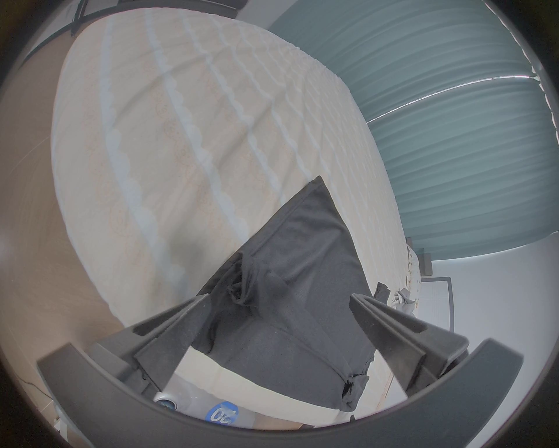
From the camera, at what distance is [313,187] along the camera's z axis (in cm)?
24.3

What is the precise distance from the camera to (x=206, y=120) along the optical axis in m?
0.14

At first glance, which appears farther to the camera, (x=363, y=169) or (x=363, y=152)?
(x=363, y=152)

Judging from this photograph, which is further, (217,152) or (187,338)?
(217,152)

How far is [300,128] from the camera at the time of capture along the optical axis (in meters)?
0.26

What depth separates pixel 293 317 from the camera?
170mm

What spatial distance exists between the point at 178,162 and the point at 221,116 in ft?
0.27

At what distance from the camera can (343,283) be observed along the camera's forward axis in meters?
0.26

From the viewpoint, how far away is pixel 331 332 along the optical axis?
0.22m

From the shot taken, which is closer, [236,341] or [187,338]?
[187,338]

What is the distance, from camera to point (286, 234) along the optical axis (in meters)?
0.19

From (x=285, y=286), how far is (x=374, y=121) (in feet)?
5.42

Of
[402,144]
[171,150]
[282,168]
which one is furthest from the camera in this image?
[402,144]

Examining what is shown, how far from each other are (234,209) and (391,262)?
0.76 metres

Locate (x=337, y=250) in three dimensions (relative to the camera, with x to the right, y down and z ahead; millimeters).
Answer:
(104, 46, 256)

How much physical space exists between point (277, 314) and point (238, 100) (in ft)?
0.93

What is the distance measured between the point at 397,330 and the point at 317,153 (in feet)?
1.00

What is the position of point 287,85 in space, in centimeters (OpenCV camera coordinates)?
(2.0, -31.3, 26.8)

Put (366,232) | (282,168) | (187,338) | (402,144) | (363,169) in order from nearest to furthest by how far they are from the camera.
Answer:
1. (187,338)
2. (282,168)
3. (366,232)
4. (363,169)
5. (402,144)

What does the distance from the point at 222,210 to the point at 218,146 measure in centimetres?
7.2

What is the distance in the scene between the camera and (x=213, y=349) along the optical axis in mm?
111

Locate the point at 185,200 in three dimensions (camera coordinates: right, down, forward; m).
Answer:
(-0.084, -0.021, 0.121)

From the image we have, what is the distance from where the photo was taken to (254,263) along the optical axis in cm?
15.6
